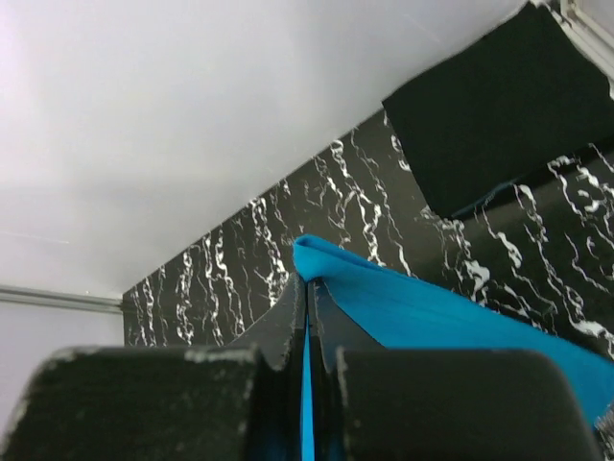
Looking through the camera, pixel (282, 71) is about 0.578 m away.
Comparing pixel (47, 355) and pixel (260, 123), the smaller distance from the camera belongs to pixel (260, 123).
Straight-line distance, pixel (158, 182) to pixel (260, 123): 0.226 m.
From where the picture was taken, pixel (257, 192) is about 0.814 m away.
